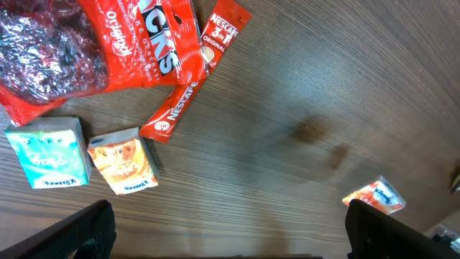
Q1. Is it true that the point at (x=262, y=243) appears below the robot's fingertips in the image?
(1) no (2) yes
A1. (2) yes

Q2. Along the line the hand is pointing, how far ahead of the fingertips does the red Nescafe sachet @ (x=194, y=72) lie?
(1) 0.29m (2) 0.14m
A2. (2) 0.14m

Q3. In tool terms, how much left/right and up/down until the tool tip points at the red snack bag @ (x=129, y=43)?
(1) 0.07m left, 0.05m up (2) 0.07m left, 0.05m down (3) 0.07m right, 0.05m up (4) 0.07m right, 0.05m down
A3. (1) 0.07m left, 0.05m up

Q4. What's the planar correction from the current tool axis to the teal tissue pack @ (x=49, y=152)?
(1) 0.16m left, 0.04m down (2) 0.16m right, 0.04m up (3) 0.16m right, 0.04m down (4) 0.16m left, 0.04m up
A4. (1) 0.16m left, 0.04m down

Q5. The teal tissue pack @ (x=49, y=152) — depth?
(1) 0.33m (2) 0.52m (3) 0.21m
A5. (3) 0.21m

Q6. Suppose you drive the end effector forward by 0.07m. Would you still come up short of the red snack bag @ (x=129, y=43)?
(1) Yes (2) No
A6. (1) Yes

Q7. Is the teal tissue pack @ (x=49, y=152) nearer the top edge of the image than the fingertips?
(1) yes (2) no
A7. (1) yes

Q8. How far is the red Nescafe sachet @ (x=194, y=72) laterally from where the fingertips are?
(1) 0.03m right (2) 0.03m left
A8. (2) 0.03m left

